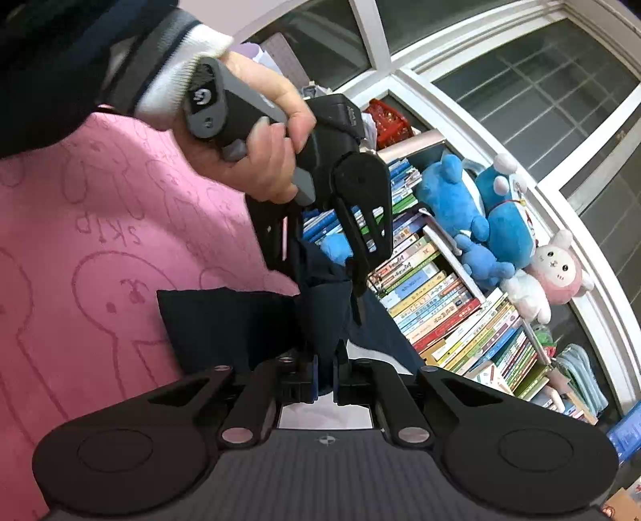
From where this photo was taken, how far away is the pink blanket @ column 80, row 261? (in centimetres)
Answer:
~11.3 centimeters
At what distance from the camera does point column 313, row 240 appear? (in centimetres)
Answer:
~61.9 centimeters
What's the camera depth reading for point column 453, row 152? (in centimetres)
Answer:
~76.0 centimeters
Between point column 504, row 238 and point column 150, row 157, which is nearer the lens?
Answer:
point column 150, row 157
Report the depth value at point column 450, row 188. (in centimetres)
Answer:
~56.2 centimeters
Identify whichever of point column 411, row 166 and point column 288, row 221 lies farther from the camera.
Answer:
point column 411, row 166
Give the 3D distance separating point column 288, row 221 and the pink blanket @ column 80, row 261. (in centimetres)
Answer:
~16.4 centimeters
